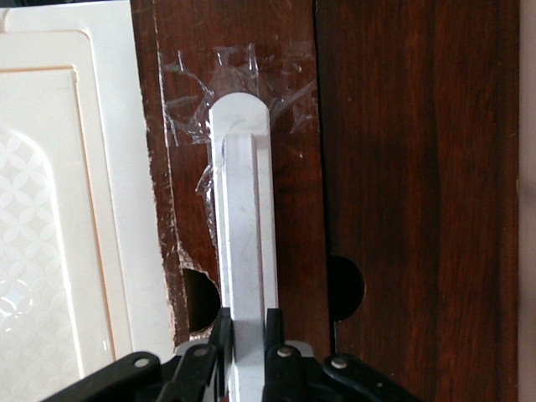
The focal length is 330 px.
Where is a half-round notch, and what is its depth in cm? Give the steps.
Pixel: (198, 298)
Endpoints: (199, 271), (206, 329)
Apparent size = √((206 - 199)² + (329 - 271)²) = 58 px
Physical size ≈ 3.6 cm
Depth = focal length × physical size / apparent size = 330 × 3.6 / 58 = 20.5 cm
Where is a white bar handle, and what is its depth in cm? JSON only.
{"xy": [242, 227], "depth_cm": 14.2}
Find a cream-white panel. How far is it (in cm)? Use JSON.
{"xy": [58, 209], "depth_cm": 19.3}
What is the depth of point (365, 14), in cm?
17.0
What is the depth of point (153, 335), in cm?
20.4
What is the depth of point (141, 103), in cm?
18.4
